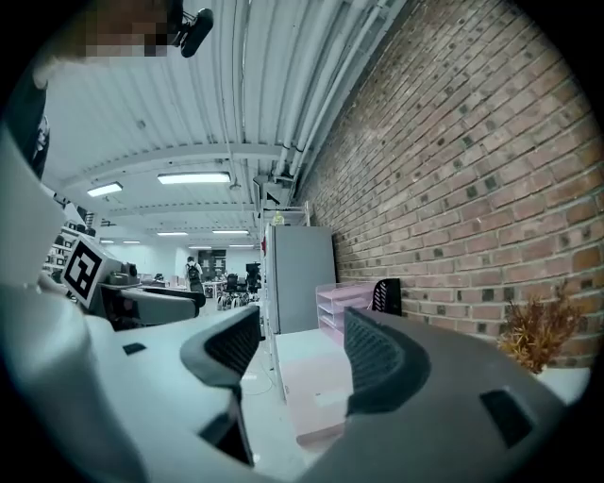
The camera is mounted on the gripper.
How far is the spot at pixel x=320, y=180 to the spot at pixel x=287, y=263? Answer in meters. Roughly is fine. 1.06 meters
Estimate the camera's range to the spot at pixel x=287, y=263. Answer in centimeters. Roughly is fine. 106 centimeters
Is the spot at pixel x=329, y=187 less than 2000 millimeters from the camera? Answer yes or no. Yes
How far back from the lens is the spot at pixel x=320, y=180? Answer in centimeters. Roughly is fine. 157 centimeters
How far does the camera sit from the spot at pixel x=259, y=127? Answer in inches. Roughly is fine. 60 inches
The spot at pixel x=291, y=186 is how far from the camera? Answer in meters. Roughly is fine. 2.31 meters
